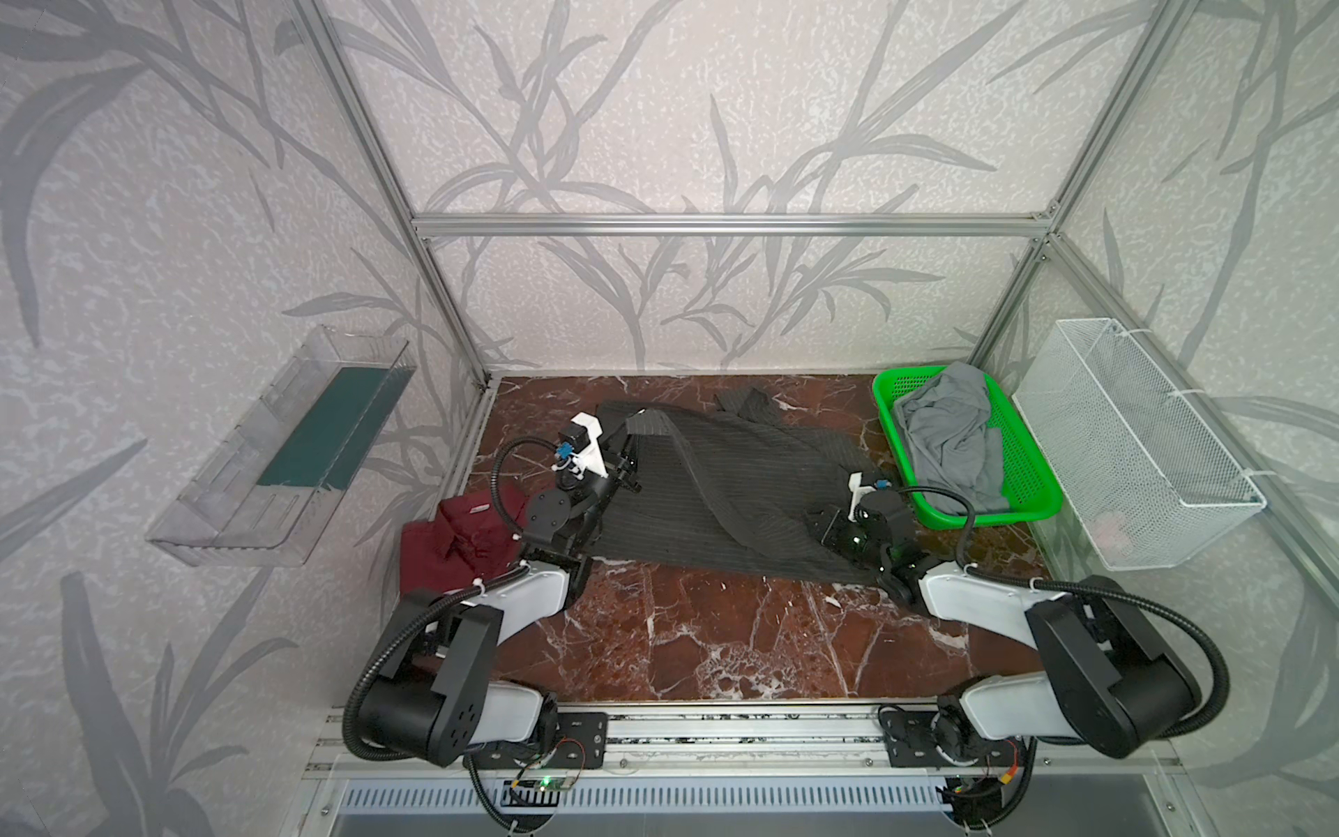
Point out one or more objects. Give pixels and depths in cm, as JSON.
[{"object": "aluminium cage frame", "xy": [422, 230], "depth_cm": 96.5}]
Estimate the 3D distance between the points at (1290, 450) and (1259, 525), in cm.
9.5
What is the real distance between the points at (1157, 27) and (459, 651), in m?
1.184
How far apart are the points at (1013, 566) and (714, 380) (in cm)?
72.3
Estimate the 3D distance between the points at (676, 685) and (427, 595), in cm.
46.8
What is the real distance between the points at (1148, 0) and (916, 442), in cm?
74.5
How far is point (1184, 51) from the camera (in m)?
0.731
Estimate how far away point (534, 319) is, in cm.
116.9
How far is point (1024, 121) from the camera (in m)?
0.855
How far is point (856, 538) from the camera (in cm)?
79.8
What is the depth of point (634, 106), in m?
0.837
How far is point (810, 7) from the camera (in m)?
0.741
